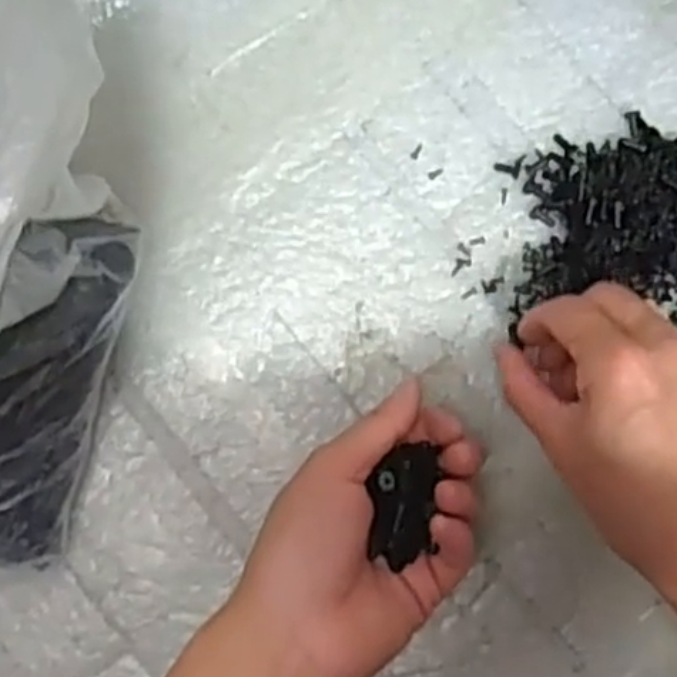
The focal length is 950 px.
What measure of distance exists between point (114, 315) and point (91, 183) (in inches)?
2.23

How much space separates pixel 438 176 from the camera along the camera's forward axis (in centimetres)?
43.6

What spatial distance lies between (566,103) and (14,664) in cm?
34.9

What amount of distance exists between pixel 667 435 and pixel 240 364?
18.5 centimetres

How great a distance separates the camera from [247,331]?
1.421ft

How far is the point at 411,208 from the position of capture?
1.431ft

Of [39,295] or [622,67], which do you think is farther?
[622,67]

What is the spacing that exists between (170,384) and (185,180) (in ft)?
0.308

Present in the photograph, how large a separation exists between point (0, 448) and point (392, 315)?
0.571ft

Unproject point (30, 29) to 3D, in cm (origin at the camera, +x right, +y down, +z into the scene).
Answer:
(-8.0, -8.0, 23.8)

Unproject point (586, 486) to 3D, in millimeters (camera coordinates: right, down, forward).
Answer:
(95, 56, 373)

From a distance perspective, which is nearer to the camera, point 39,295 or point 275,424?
point 39,295

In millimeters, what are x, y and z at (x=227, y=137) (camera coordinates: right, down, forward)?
(-52, -95, 438)

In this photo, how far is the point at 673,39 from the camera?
1.422 ft

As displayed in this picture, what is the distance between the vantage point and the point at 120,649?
0.431 meters

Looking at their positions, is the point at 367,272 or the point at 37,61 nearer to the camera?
the point at 37,61

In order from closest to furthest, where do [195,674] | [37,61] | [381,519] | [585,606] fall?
[37,61], [195,674], [381,519], [585,606]

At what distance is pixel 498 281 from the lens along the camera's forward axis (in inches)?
17.06

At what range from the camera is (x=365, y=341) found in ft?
1.420

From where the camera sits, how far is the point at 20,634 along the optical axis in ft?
1.406

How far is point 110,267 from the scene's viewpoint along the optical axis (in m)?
0.394

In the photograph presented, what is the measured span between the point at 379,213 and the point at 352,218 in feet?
0.042

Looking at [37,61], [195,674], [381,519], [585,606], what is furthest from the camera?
[585,606]
